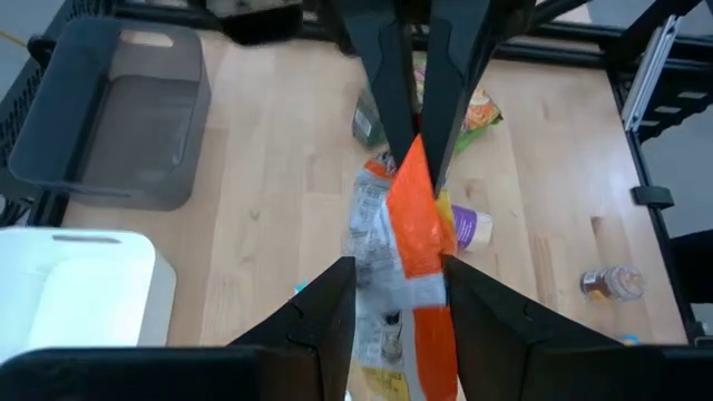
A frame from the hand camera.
> Which is farther away in this picture, the packet @ x=418, y=223 or the surface at x=223, y=247?
surface at x=223, y=247
> How far off is the surface at x=316, y=328 from whoever took this picture? I need it in millimetres.
64
> between the surface at x=648, y=81 and the surface at x=400, y=311 which is further from camera
surface at x=648, y=81
> Can you estimate how far the packet @ x=418, y=223 is from the surface at x=648, y=81? I need it in millimetres.
589
> Farther one, the surface at x=609, y=33 or the surface at x=108, y=183?
surface at x=609, y=33
